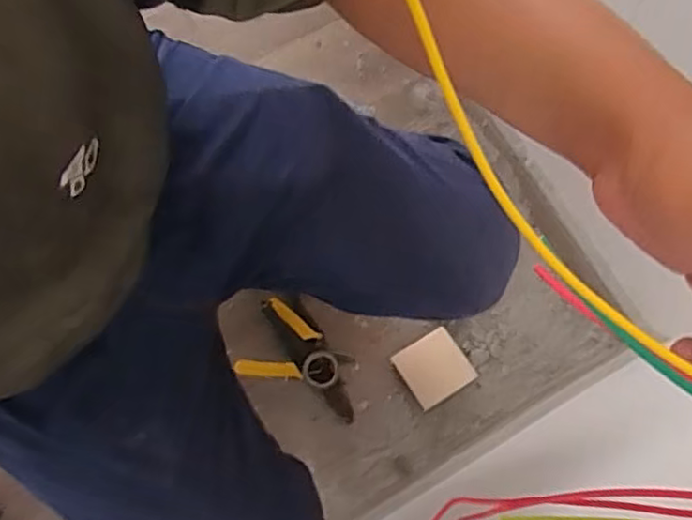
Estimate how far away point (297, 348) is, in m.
0.819
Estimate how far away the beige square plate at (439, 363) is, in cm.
84.1
